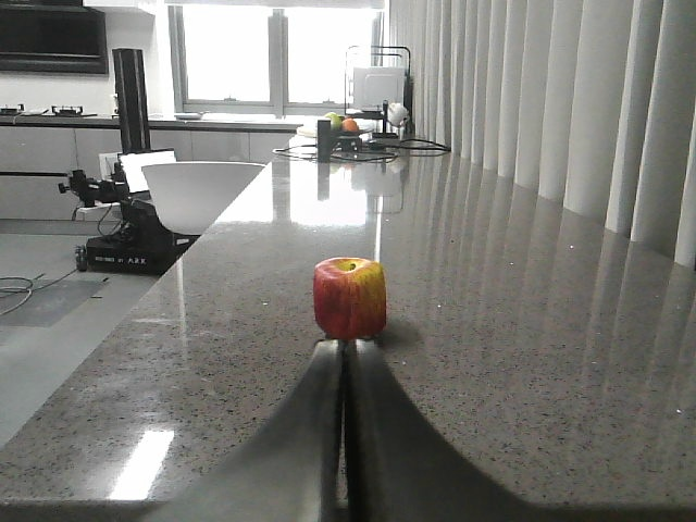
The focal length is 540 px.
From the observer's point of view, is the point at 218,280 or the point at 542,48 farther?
the point at 542,48

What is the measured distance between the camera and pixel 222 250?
28.93 inches

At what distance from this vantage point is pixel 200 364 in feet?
1.380

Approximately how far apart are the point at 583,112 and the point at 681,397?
0.746 metres

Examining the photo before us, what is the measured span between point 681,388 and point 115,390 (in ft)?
1.373

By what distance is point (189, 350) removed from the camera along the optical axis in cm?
44.4

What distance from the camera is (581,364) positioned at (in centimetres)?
44.4

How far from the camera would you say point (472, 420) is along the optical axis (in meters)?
0.362

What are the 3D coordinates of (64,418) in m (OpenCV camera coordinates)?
(-0.181, 0.114, 0.350)

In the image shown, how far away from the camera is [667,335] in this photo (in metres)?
0.507

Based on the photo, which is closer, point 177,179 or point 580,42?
point 580,42

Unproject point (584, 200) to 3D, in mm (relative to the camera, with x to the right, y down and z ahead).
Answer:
(459, -80, 1037)

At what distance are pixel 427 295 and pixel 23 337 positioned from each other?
99.45 inches

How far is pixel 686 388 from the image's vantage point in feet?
1.351

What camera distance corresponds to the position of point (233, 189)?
2482 mm

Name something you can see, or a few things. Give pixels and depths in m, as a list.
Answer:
- speckled grey stone countertop (522, 360): 0.449 m
- small round red-and-yellow apple (350, 297): 0.447 m

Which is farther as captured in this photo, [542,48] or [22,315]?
[22,315]
